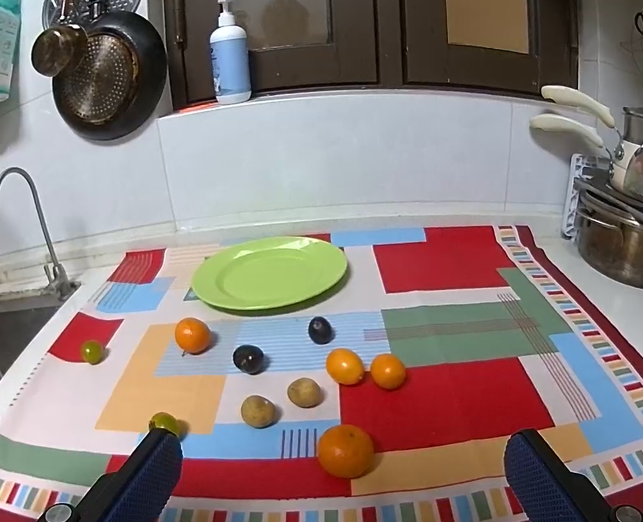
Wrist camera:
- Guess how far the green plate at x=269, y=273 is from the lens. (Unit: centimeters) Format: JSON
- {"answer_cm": 56.3}
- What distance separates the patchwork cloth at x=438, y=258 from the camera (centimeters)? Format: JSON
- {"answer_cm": 57.6}
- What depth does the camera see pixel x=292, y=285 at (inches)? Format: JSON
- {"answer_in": 20.6}
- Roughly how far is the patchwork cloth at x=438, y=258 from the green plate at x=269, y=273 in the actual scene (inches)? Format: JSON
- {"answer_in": 9.9}
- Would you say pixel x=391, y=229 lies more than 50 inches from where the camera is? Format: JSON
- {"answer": false}
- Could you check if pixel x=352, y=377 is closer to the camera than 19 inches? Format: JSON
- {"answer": true}
